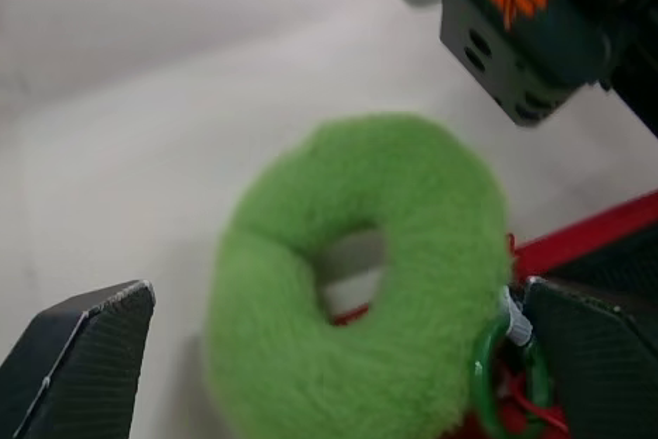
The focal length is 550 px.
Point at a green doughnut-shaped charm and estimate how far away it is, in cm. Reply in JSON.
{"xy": [332, 405], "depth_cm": 9.7}
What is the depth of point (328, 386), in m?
0.10
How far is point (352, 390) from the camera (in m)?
0.10
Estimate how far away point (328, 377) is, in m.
0.10
